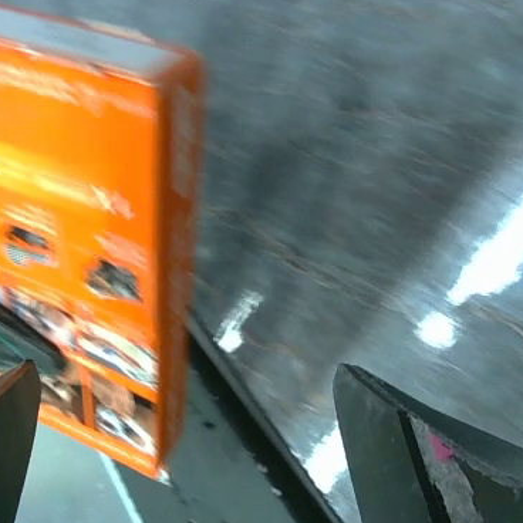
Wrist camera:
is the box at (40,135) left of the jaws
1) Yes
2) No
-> 1) Yes
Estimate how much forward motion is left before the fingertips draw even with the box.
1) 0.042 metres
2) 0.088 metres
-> 1) 0.042 metres
